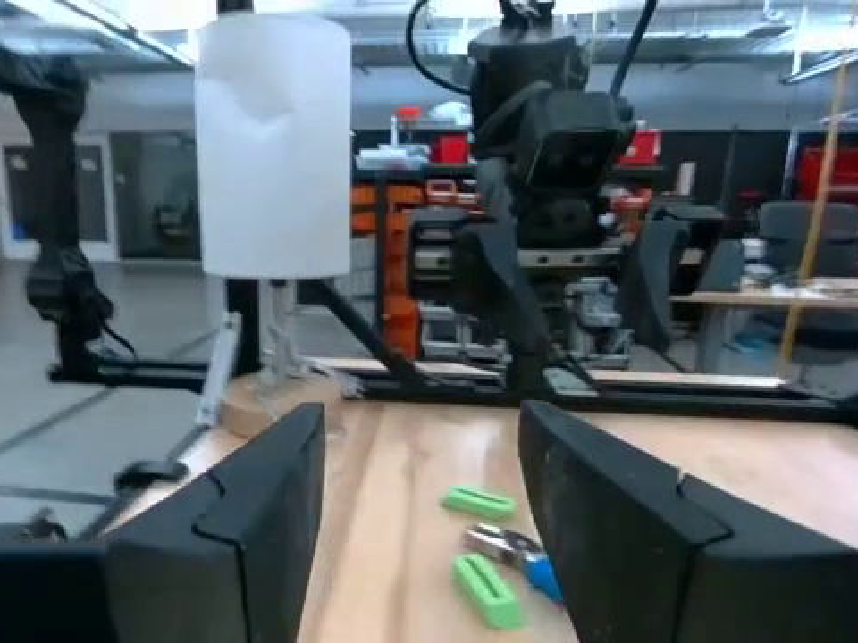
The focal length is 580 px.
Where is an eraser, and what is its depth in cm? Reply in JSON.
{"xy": [472, 501], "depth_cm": 46.9}
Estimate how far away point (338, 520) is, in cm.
45.8
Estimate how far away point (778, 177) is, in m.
4.175
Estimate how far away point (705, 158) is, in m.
4.277
